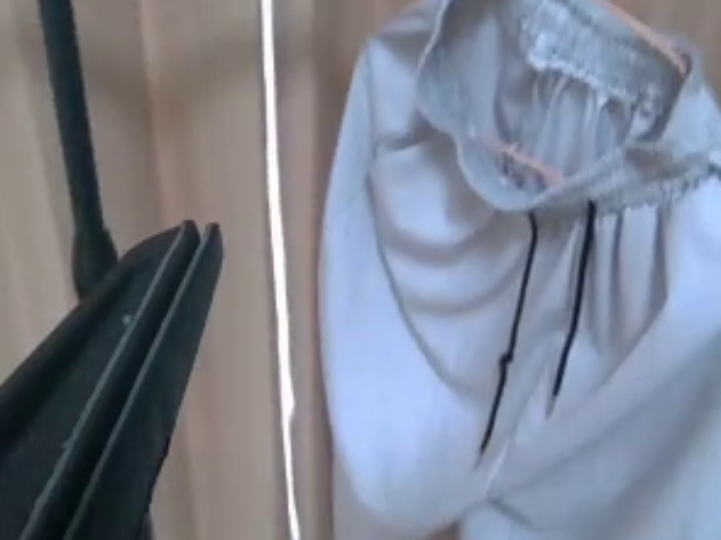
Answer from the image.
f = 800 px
> Compute the depth of the spot at (590, 536) in camera coordinates.
530mm
> Answer this for the image: the spot at (712, 28) closer to the camera than the spot at (287, 519)? (yes/no)
yes
> Please compute the straight-line distance between the spot at (287, 519) and the spot at (565, 448).
540mm
